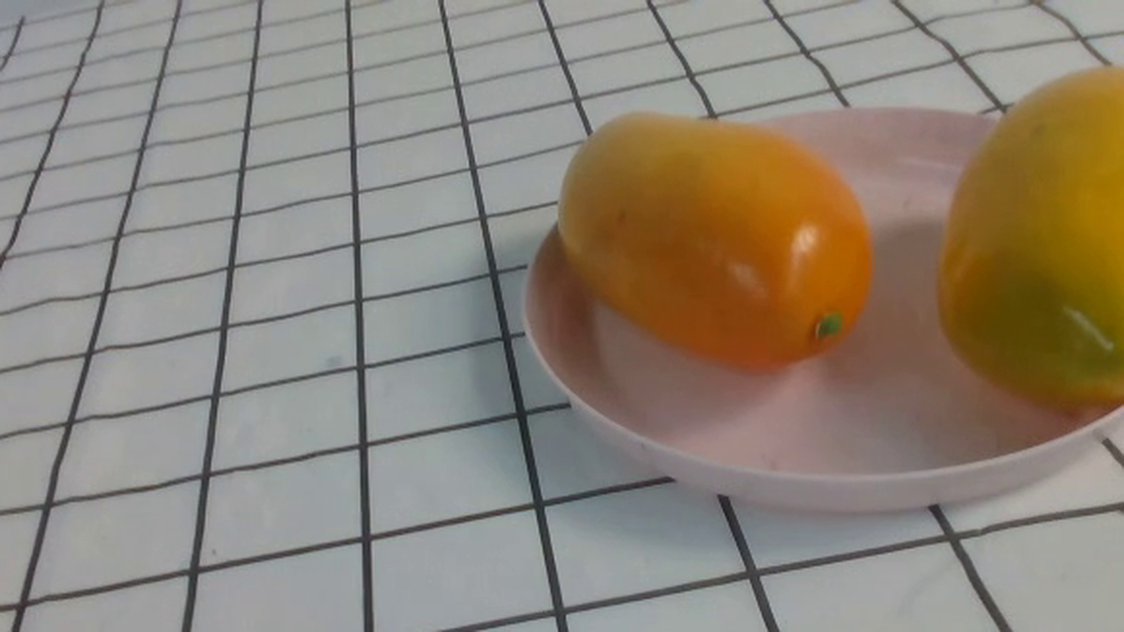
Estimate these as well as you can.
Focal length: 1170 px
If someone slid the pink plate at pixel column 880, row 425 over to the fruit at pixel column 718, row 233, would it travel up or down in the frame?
Up
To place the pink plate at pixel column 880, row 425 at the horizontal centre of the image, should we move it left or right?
Left
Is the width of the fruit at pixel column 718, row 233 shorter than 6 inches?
Yes
